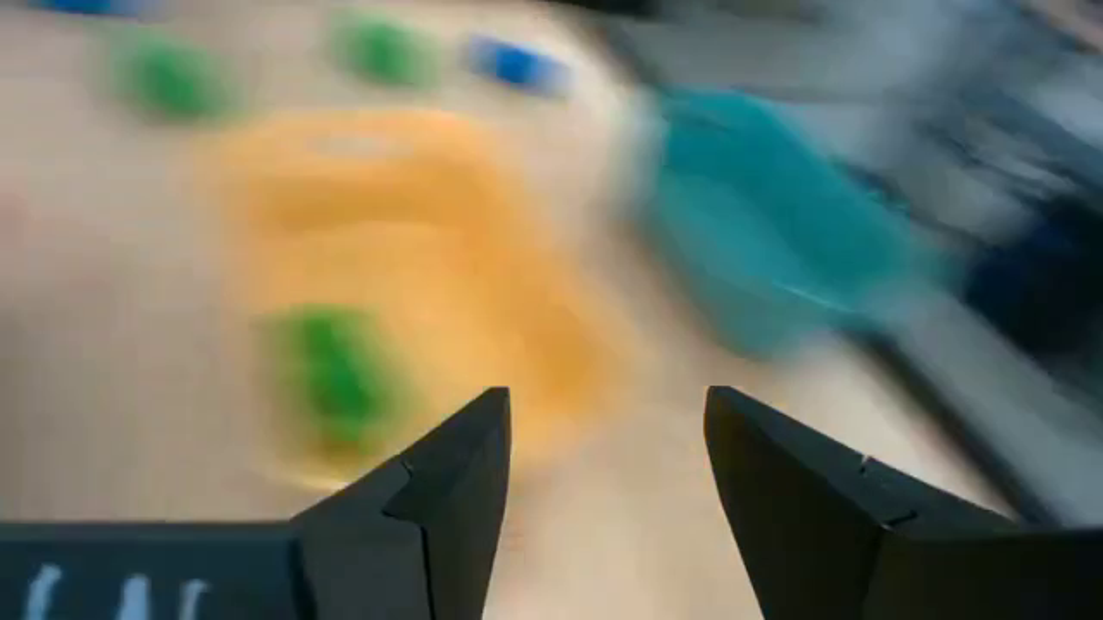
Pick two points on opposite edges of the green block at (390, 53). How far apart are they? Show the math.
Actual size ≈ 8.1 cm
Edge pixels: (334, 38), (430, 64)
Size in pixels = sqrt((430 - 334)^2 + (64 - 38)^2) = 99 px
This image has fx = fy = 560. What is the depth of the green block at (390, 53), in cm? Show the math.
Distance = focal length * actual size / size in pixels = 560 * 8.1 / 99 = 45.8 cm
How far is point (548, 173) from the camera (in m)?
0.430
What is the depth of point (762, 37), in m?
2.896
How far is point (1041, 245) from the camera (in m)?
1.827
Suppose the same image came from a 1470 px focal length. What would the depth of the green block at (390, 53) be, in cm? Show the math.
Distance = focal length * actual size / size in pixels = 1470 * 8.1 / 99 = 120.3 cm
